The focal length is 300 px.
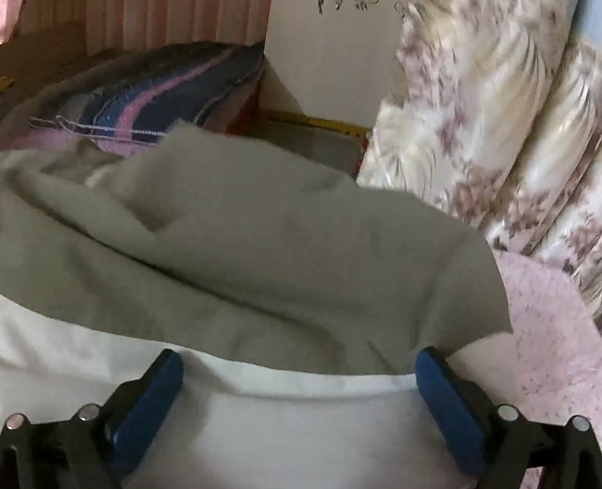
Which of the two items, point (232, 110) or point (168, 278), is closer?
point (168, 278)

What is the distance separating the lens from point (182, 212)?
5.52 inches

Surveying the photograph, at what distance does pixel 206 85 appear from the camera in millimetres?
1145

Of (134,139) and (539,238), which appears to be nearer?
(539,238)

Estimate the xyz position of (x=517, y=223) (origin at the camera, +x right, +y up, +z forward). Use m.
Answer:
(0.208, 0.023, 0.235)

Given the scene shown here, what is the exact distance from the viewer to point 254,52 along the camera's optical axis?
6.378ft

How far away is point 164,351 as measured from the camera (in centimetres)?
9.9

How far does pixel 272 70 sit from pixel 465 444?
239.2 centimetres

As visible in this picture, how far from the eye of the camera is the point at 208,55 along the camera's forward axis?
1.707 metres

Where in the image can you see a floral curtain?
[566, 162]

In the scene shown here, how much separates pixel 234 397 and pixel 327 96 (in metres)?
2.340

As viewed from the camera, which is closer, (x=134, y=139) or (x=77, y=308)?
(x=77, y=308)

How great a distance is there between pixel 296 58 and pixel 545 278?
2222 mm

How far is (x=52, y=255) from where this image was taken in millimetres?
115

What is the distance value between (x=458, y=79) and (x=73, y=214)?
0.287 meters

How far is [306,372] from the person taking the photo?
0.114 metres

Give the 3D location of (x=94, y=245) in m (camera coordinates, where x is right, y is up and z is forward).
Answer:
(-0.103, 0.001, 0.126)

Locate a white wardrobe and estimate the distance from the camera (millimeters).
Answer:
(336, 39), 1800 millimeters

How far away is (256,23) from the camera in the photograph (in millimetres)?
2178
